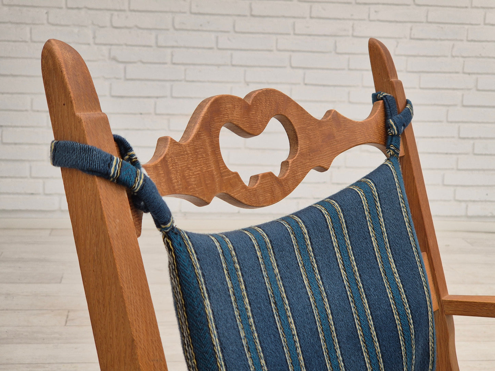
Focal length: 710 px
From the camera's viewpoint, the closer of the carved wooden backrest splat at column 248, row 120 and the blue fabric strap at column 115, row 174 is the blue fabric strap.
